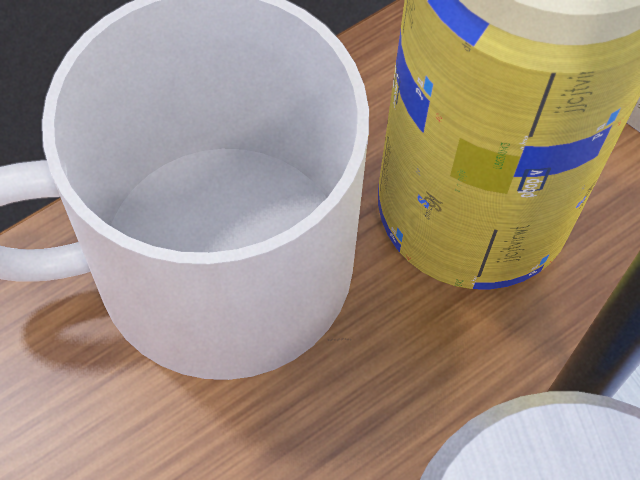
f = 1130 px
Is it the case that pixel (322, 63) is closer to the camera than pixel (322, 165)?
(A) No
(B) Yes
B
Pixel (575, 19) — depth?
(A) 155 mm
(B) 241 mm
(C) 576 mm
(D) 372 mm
B
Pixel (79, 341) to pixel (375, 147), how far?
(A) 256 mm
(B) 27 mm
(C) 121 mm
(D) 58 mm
C
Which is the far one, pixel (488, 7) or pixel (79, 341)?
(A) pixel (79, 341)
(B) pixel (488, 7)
A
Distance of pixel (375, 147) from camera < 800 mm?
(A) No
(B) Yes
B
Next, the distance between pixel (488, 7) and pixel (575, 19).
19 mm
